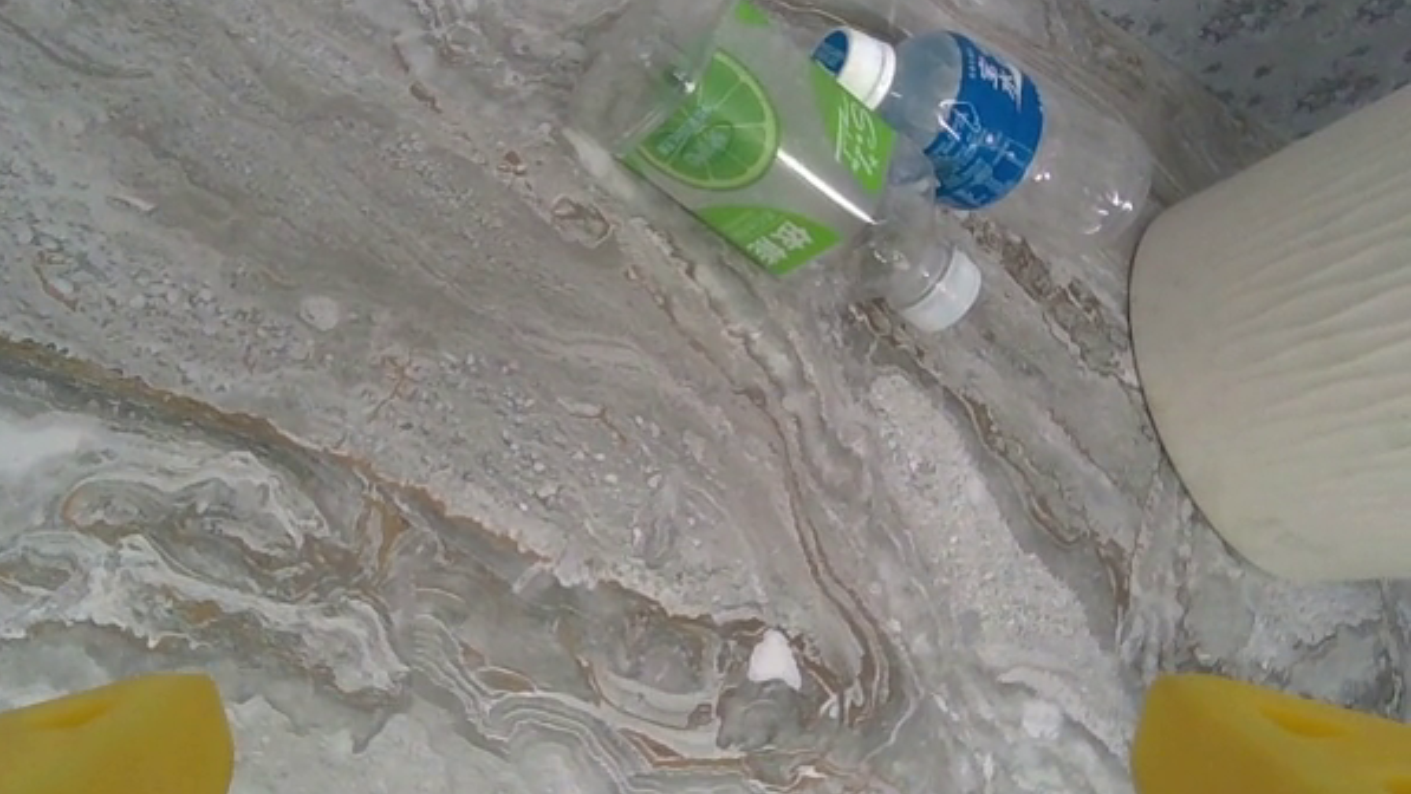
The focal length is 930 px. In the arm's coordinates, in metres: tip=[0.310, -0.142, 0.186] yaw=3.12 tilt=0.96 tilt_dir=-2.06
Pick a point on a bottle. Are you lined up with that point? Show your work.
Bottle: pixel (698, 95)
Spot straight below the gripper: (307, 734)
Offset right in the picture ≈ 0.075 m
Offset up in the picture ≈ 0.182 m
Picture right, in the arm's axes = (cos(yaw), sin(yaw)) = (cos(3.12), sin(3.12)) = (-1.000, 0.022)
Picture up, in the arm's axes = (-sin(yaw), cos(yaw)) = (-0.022, -1.000)
Move = offset right × picture right + offset up × picture up = 0.075 × (-1.000, 0.022) + 0.182 × (-0.022, -1.000) = (-0.079, -0.180) m
New position = tip + move = (0.310, -0.142) + (-0.079, -0.180) = (0.231, -0.322) m
Distance to move = √((-0.079)² + (-0.180)²) = 0.197 m
Lined up (within 0.02 m)? 0.197 ≥ 0.02, so no
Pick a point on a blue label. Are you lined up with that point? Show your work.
Blue label: pixel (982, 152)
Spot straight below the gripper: (307, 734)
Offset right in the picture ≈ 0.209 m
Offset up in the picture ≈ 0.214 m
Picture right, in the arm's axes = (cos(yaw), sin(yaw)) = (cos(3.12), sin(3.12)) = (-1.000, 0.022)
Picture up, in the arm's axes = (-sin(yaw), cos(yaw)) = (-0.022, -1.000)
Move = offset right × picture right + offset up × picture up = 0.209 × (-1.000, 0.022) + 0.214 × (-0.022, -1.000) = (-0.214, -0.209) m
New position = tip + move = (0.310, -0.142) + (-0.214, -0.209) = (0.096, -0.351) m
Distance to move = √((-0.214)² + (-0.209)²) = 0.299 m
Lined up (within 0.02 m)? 0.299 ≥ 0.02, so no
